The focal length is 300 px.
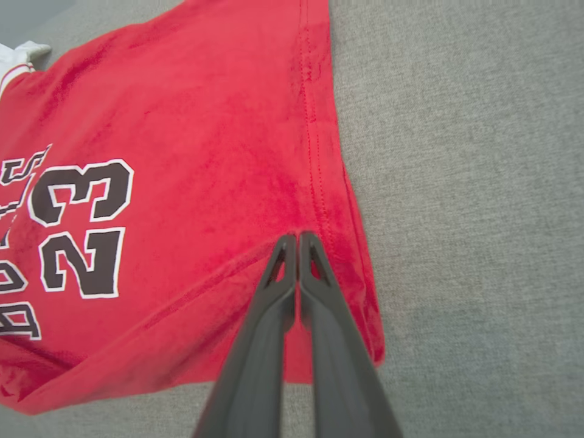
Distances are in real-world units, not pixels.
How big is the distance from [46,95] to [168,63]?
118 mm

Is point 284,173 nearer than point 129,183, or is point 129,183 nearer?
point 284,173

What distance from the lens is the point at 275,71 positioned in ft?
0.576

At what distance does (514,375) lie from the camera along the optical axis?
12.7 centimetres

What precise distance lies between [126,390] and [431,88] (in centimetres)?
23.4

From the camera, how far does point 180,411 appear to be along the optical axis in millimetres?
166

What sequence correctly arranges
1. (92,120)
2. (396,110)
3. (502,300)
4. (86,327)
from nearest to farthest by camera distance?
1. (502,300)
2. (396,110)
3. (86,327)
4. (92,120)

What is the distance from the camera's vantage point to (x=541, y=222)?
0.132 m

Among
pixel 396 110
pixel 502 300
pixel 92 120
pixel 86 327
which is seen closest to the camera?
pixel 502 300

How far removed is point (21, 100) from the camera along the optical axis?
0.819 ft

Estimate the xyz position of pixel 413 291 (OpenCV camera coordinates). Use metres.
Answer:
(0.057, 0.034, 0.141)

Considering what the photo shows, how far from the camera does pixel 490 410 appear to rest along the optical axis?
128 mm

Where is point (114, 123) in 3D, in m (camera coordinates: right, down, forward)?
(-0.124, -0.067, 0.205)

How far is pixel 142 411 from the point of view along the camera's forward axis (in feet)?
0.566

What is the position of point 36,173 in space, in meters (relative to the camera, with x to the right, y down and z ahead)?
(-0.193, -0.035, 0.218)

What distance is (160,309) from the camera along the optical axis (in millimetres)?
166

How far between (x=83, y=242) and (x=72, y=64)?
5.98 inches

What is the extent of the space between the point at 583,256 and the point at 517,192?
0.037 meters

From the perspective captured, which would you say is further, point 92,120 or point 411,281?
point 92,120

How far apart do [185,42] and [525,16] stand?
20.8 cm

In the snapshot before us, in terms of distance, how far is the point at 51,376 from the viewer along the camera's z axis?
17.7 centimetres

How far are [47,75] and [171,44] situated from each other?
121mm
